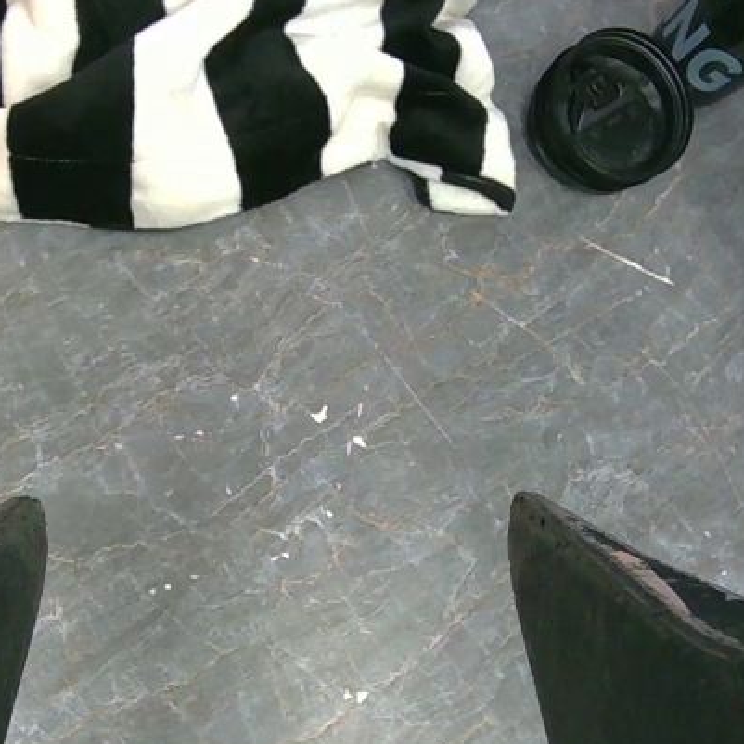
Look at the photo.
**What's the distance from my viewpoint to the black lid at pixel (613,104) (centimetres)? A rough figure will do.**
49 cm

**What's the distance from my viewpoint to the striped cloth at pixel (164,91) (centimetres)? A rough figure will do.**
37 cm

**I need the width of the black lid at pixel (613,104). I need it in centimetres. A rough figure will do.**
10 cm

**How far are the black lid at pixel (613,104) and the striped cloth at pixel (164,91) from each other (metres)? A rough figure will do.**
0.28 m

